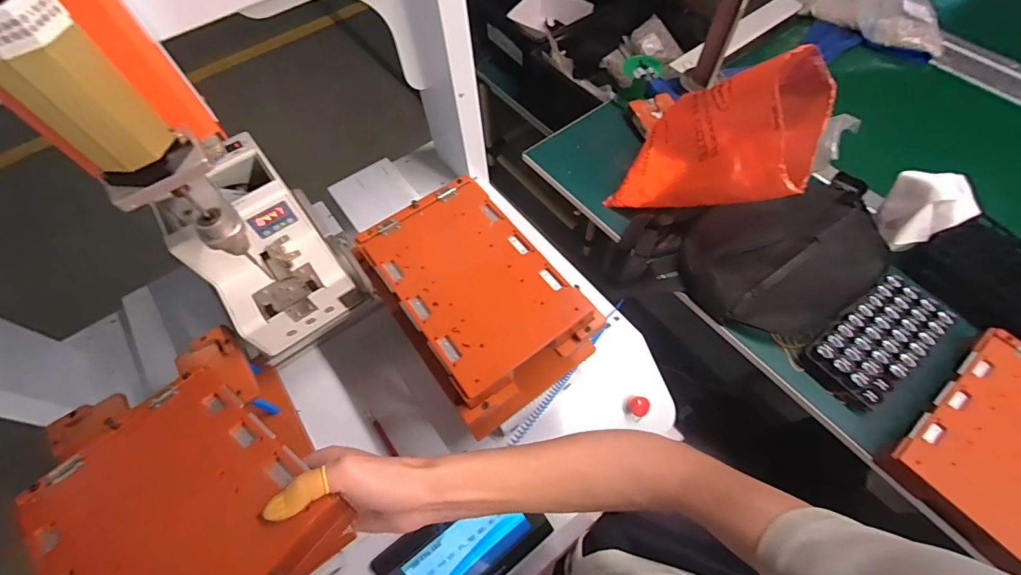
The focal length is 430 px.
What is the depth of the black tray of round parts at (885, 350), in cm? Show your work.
Edges: (827, 390), (927, 294)
True size ≈ 18.6 cm
Size in the image = √((927 - 827)² + (390 - 294)²) = 139 px
Depth = focal length · true size / size in the image = 430 · 18.6 / 139 = 57.5 cm
